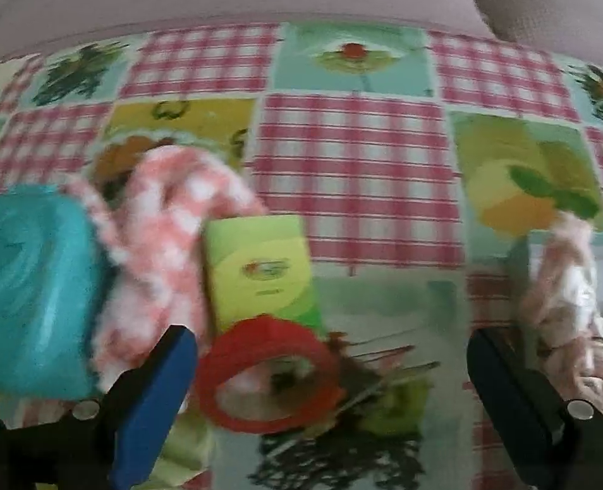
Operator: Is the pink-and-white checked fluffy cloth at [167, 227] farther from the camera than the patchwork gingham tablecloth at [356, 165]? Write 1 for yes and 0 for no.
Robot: 0
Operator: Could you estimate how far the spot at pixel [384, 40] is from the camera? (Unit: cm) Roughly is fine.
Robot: 28
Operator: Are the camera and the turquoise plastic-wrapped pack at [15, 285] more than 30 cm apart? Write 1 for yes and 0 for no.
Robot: 0
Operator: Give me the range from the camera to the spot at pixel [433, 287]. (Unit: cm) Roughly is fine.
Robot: 19
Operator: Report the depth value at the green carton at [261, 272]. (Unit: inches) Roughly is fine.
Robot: 7
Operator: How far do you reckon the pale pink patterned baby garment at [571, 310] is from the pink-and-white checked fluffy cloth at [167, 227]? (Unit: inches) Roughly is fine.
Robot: 7
